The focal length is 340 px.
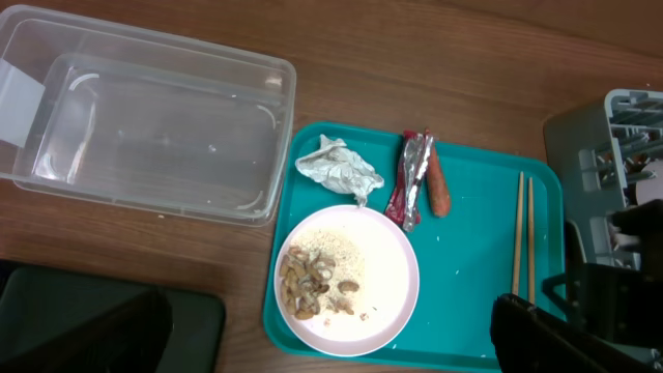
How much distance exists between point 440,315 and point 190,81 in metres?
0.47

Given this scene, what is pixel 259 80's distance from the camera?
429 mm

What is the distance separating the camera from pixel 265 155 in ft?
1.51

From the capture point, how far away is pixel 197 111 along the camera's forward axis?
45.8 centimetres

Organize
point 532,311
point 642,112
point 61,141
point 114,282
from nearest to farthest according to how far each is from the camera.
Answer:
1. point 532,311
2. point 114,282
3. point 61,141
4. point 642,112

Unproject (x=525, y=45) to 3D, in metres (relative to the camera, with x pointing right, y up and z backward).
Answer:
(0.330, 0.243, -0.569)

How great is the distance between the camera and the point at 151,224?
42.4cm

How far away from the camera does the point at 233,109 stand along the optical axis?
466 millimetres

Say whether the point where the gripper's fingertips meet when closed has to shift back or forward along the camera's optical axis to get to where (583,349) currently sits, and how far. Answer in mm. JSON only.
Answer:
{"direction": "back", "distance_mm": 32}

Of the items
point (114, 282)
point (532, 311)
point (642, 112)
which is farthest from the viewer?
point (642, 112)

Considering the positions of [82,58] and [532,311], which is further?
[82,58]

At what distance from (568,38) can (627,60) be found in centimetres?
11.7

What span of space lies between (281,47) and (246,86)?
96 millimetres

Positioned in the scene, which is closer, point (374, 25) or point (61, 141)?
point (61, 141)

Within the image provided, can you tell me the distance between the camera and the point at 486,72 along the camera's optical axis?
0.55m

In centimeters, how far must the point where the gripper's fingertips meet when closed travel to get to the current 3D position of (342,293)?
35.1

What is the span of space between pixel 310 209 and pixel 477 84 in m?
0.34

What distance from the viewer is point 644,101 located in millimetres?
466

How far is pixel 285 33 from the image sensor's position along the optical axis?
50.8 centimetres

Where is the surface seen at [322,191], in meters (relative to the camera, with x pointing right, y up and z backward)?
(-0.013, -0.005, -0.463)

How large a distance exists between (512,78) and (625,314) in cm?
39.1

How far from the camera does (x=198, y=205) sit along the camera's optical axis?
1.306ft

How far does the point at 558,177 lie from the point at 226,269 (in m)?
0.50

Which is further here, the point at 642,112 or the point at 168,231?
the point at 642,112

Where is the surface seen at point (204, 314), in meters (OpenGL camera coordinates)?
(-0.153, -0.152, -0.402)

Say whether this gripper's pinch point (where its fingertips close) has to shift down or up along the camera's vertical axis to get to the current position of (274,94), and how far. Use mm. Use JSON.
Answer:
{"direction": "up", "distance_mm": 161}

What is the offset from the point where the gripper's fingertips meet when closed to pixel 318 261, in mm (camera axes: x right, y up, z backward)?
(-16, -60, -330)
